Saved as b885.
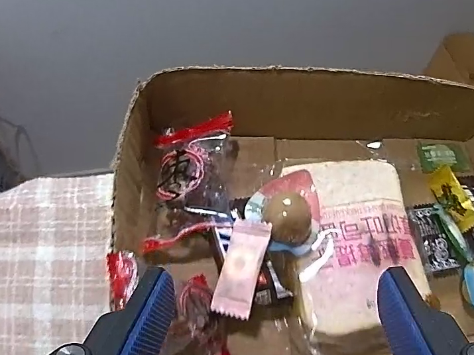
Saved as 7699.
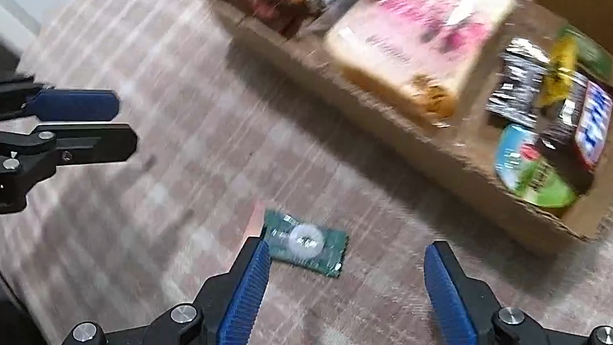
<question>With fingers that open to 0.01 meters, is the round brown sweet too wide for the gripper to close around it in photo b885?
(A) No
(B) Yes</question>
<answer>(B) Yes</answer>
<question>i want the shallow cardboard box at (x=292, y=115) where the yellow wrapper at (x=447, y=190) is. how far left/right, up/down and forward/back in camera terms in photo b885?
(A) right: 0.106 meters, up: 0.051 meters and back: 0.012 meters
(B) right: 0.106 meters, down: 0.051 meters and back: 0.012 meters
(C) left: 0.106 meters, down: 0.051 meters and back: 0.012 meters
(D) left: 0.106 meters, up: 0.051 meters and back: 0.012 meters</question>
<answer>(B) right: 0.106 meters, down: 0.051 meters and back: 0.012 meters</answer>
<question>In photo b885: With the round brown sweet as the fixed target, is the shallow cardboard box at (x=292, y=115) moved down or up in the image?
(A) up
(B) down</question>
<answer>(B) down</answer>
